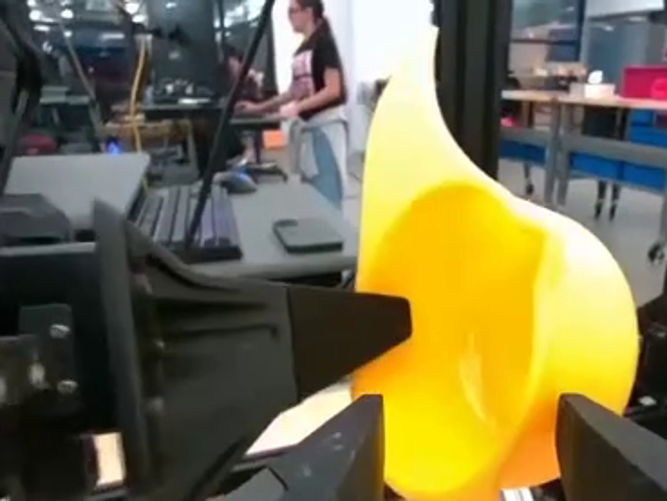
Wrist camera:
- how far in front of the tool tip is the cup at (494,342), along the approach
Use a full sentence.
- The remaining forward travel before the fingers are even with the cup at (494,342) is 0.030m.
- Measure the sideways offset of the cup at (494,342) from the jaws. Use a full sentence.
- The left/right displacement of the cup at (494,342) relative to the tool tip is 0.008m to the right.
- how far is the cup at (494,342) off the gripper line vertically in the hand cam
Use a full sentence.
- In end-effector coordinates, the vertical delta from the gripper's pointing axis to the cup at (494,342) is 0.006m up.
